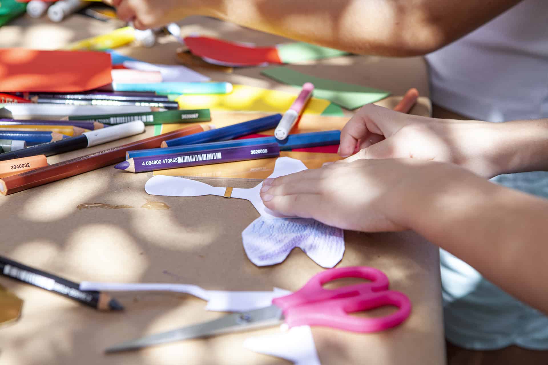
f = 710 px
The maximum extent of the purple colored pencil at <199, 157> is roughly 11.7 centimetres.
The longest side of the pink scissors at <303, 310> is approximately 16.5 centimetres.
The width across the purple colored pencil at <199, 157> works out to 0.9 centimetres.
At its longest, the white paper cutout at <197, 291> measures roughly 11.8 centimetres.
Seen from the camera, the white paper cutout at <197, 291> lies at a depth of 39.8 centimetres.
